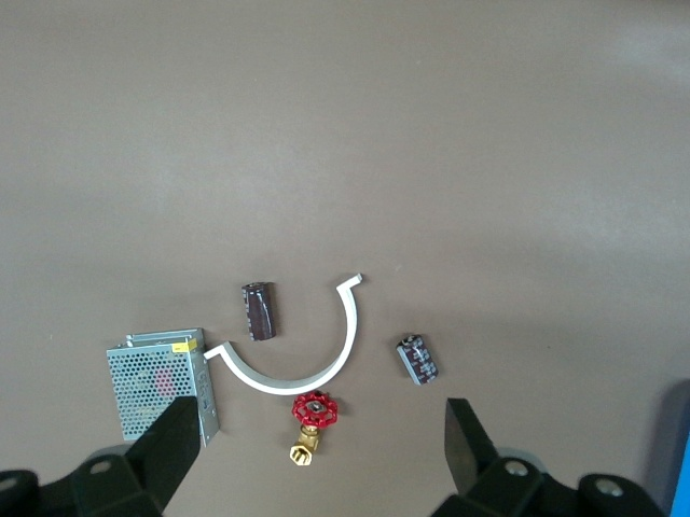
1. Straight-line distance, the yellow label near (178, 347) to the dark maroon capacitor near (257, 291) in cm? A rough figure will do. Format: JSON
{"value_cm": 11}
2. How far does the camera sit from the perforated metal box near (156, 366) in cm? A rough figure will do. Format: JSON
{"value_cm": 46}
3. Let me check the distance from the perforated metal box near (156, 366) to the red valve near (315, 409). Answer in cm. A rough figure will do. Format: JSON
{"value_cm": 18}
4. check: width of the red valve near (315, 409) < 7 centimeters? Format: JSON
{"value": true}
